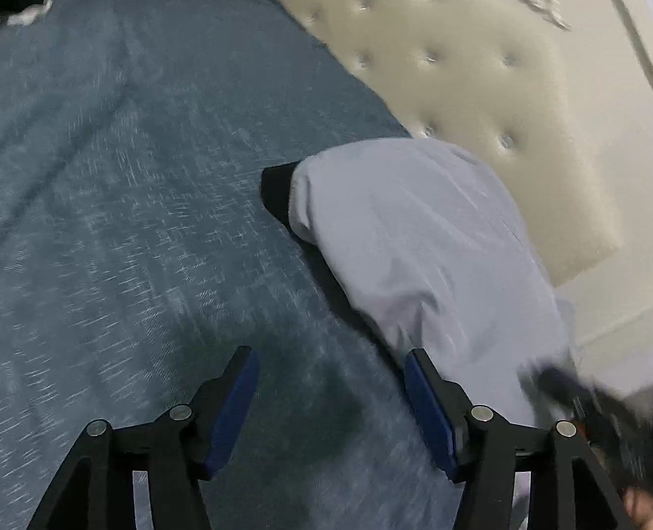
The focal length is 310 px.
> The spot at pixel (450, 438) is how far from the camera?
0.07 meters.
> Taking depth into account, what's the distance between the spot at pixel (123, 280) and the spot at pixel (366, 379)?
0.20 meters.
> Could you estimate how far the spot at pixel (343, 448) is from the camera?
0.19 meters.
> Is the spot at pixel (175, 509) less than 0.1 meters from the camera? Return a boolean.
True
